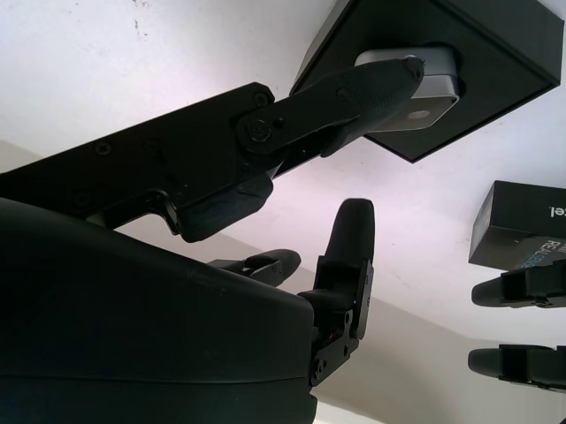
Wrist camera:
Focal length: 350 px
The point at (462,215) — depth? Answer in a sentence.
The depth is 0.327 m.

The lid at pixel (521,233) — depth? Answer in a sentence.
The depth is 0.245 m.

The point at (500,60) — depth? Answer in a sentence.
The depth is 0.132 m.

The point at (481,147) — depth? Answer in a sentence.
The depth is 0.236 m.

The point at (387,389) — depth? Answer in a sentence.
The depth is 1.046 m.

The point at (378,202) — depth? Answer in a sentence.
The depth is 0.361 m.

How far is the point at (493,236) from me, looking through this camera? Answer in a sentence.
Its depth is about 0.262 m.

